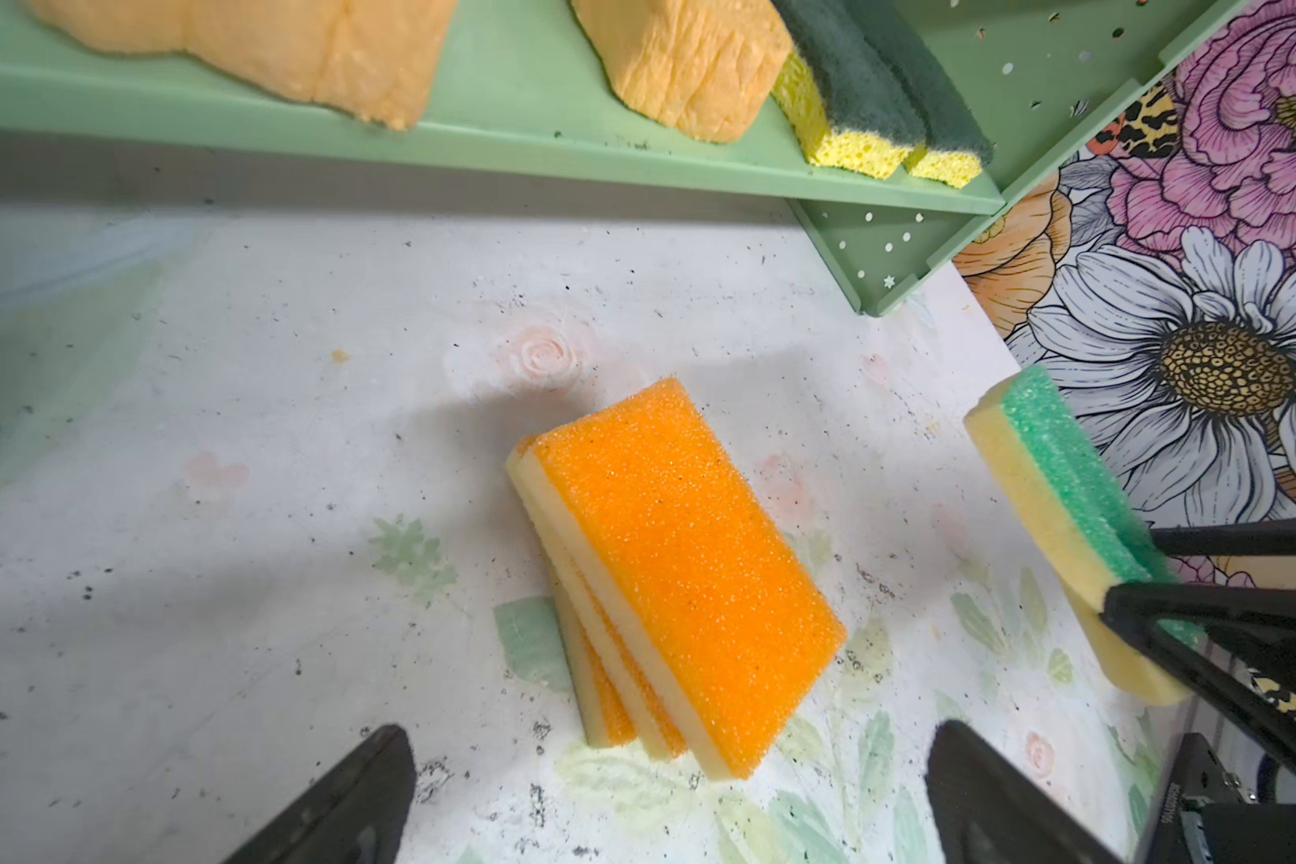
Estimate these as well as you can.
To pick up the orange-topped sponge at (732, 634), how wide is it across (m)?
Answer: That'd be about 0.070 metres.
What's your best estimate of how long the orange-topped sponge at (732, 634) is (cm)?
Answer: I'd say 11.4 centimetres.
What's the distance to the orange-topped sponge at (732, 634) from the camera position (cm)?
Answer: Looks like 17.5 centimetres.
